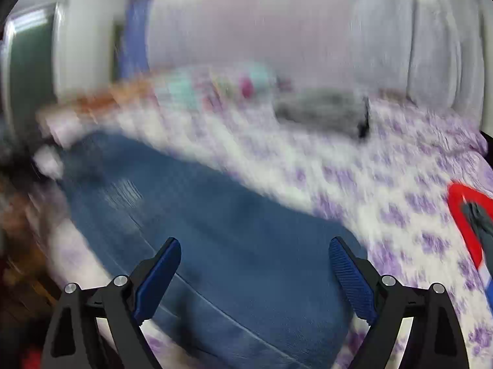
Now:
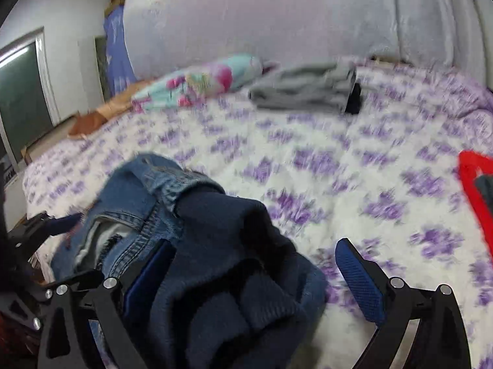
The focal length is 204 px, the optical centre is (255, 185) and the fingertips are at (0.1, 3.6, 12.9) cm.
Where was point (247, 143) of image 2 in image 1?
[280, 156]
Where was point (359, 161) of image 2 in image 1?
[372, 181]
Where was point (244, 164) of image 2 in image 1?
[282, 174]
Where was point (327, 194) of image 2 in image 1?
[352, 204]
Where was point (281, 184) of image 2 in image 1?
[318, 193]
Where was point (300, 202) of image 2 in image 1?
[334, 207]
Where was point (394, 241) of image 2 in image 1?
[400, 244]
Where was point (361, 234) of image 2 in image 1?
[378, 236]
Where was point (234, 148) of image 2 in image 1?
[268, 159]
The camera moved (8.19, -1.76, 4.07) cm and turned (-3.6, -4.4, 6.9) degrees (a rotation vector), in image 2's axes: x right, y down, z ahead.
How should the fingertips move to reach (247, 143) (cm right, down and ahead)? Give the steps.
In image 1: (280, 156)
Lens distortion: small
Without the rotation = (280, 156) rotated by (3.6, 4.4, -6.9) degrees = (292, 139)
Parallax in x = 292 − 247 = 45 px
Pixels from centre = 292 − 255 = 37 px
Depth = (focal length × move right − pixels from centre × move ahead) / parallax = (204 × 8.19 − 37 × 4.07) / 45 = (1670.76 − 150.59) / 45 = 1520.17 / 45 = 33.8 cm
Right of the camera ≈ -1.3 cm
Down from the camera ≈ -7.2 cm
Offset = (right, down, depth) − fingertips = (-1.3, -7.2, 33.8) − (0.1, 3.6, 12.9) = (-1.4, -10.8, 20.9) cm
Between the fingers? no
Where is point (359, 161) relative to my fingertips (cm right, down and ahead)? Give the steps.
In image 1: (372, 181)
Lens distortion: too large to triangulate
Depth ≈ 26.5 cm
Right of the camera ≈ 15.1 cm
Down from the camera ≈ -3.5 cm
Offset = (right, down, depth) − fingertips = (15.1, -3.5, 26.5) − (0.1, 3.6, 12.9) = (15.0, -7.1, 13.6) cm
Between the fingers? no
